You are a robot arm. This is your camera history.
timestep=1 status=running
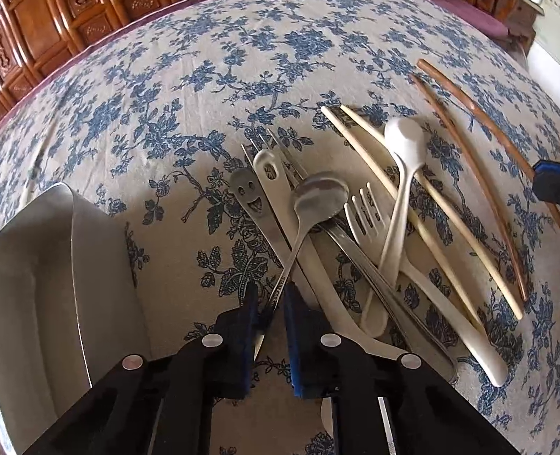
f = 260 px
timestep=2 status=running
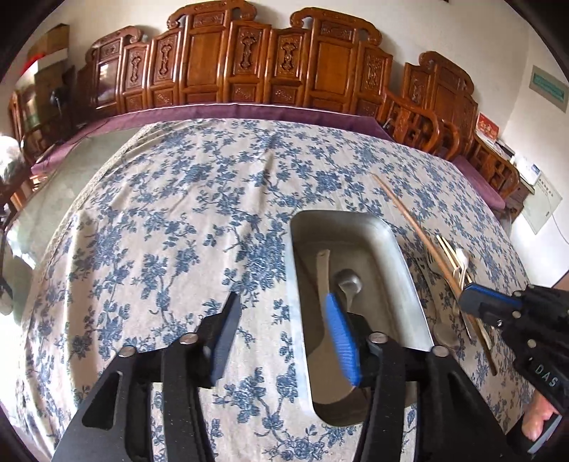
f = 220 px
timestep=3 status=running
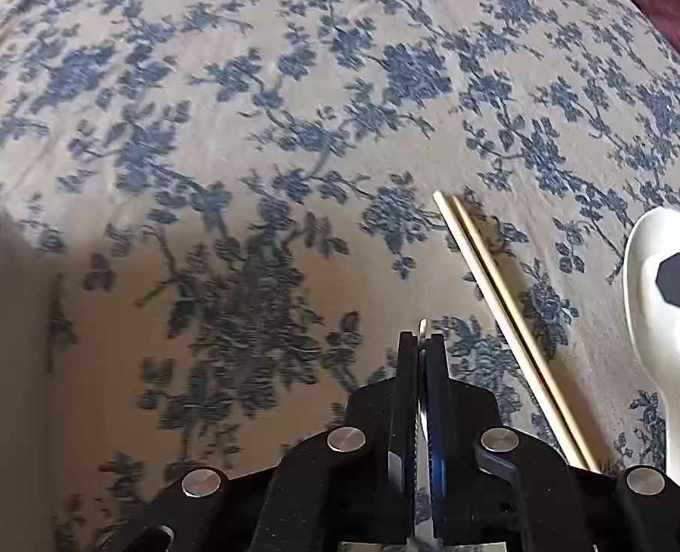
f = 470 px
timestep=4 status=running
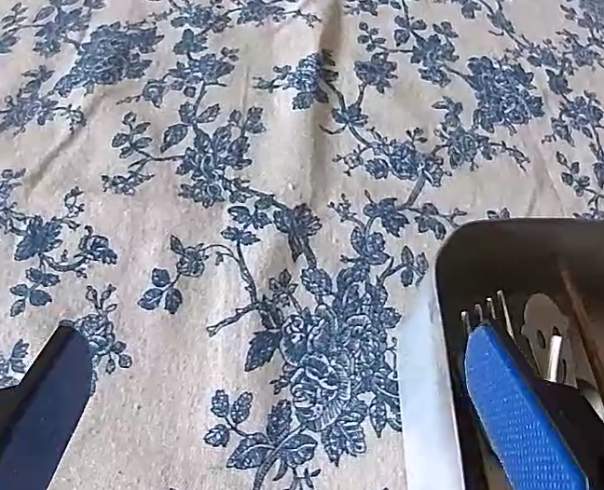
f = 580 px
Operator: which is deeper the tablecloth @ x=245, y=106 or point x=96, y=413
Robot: tablecloth @ x=245, y=106
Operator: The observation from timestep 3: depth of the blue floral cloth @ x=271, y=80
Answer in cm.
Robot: 26.4
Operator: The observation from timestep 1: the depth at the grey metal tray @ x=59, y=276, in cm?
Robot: 14.3
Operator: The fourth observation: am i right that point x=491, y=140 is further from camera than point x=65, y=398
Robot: Yes.
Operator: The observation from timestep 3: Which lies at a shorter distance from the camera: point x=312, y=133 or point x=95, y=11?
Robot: point x=312, y=133
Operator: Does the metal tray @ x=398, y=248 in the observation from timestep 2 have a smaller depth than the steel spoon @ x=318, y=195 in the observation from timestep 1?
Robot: No.
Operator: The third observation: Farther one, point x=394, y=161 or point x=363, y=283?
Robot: point x=394, y=161
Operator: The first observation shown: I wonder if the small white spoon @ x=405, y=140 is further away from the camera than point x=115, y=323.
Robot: Yes.
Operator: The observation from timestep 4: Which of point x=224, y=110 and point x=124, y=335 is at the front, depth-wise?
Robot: point x=124, y=335
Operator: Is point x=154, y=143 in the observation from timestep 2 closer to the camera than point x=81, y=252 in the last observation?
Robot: No.
